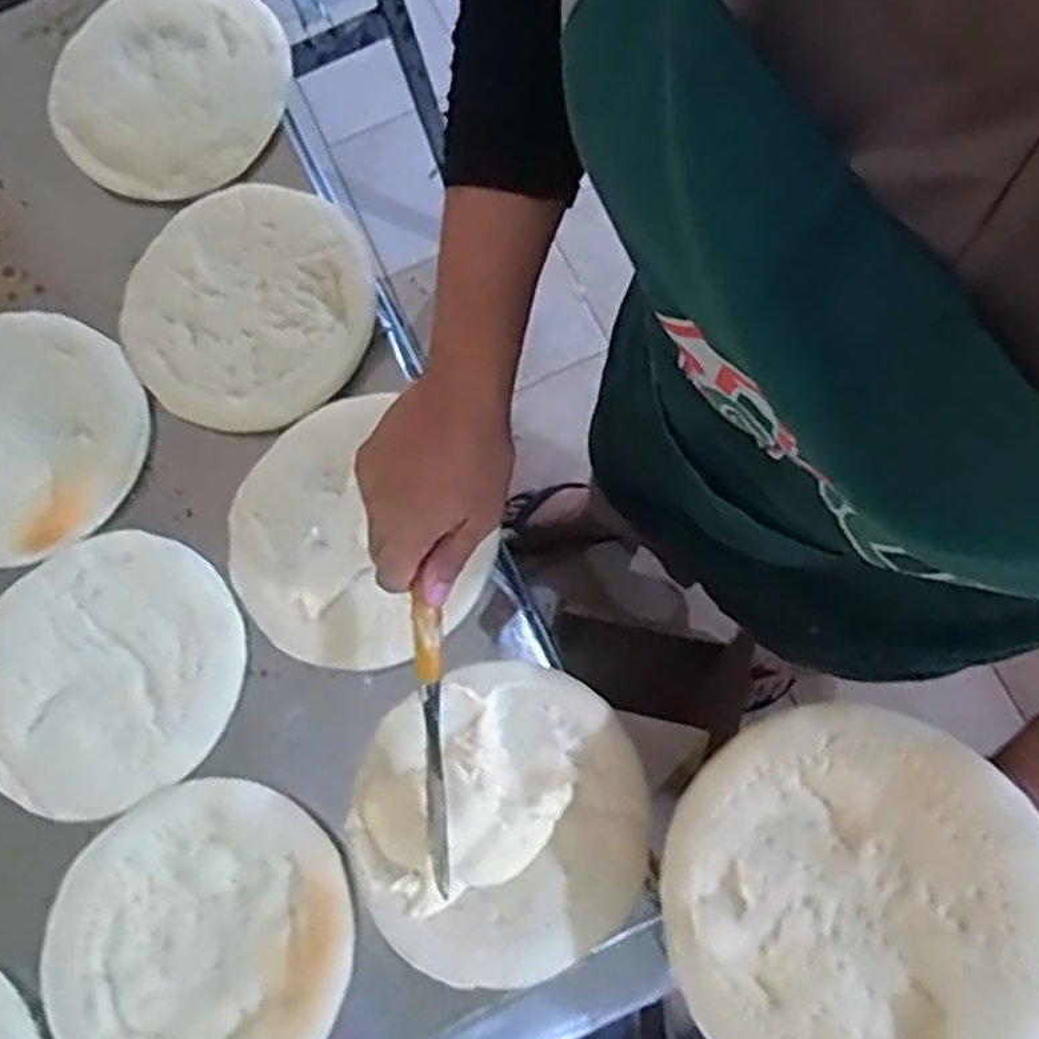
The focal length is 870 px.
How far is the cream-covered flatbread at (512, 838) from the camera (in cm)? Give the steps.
Edge pixels: (497, 661), (497, 990)
Real size ~ 21.6 cm
Size in the image = 990 - 661 = 329 px
Depth = focal length * real size / size in the image = 870 * 21.6 / 329 = 57.1 cm
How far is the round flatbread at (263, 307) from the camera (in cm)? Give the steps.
Edge pixels: (120, 307), (376, 307)
Real size ~ 20.1 cm
Size in the image = 376 - 120 = 256 px
Depth = focal length * real size / size in the image = 870 * 20.1 / 256 = 68.3 cm
